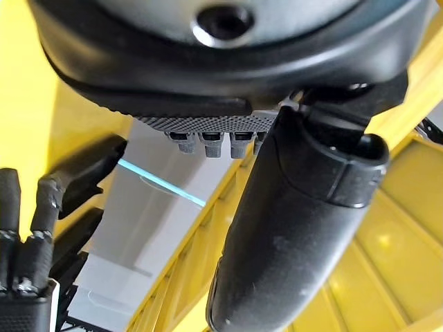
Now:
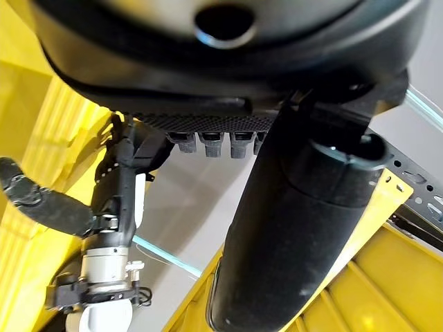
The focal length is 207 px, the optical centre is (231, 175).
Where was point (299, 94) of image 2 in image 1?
on the gripper
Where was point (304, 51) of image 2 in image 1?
on the gripper
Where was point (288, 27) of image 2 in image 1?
on the gripper
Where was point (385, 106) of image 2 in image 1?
on the gripper
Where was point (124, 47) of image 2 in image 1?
on the gripper
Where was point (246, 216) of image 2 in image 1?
on the gripper
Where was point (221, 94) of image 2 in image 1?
on the gripper
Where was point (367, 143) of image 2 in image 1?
on the gripper
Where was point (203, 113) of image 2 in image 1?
on the gripper
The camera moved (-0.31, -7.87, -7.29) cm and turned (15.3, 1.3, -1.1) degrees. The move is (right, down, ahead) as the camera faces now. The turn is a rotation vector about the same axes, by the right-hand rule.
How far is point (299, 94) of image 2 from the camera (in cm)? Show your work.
Match in image 1: it moves with the camera, so can't triangulate
Estimated depth ~ 5.6 cm
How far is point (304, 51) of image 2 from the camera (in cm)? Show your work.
Match in image 1: it moves with the camera, so can't triangulate
Estimated depth ~ 4.5 cm
